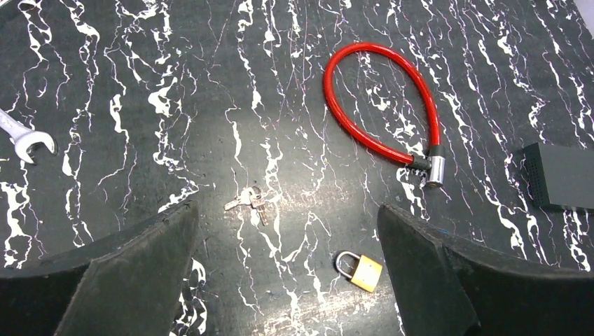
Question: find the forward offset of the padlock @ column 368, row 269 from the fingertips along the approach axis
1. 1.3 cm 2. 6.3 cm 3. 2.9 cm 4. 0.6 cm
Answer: 2

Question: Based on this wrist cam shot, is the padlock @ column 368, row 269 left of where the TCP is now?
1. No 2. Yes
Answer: 1

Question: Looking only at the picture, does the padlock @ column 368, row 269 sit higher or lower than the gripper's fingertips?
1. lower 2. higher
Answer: 1

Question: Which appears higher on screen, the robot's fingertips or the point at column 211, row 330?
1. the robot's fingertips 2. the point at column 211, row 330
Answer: 1

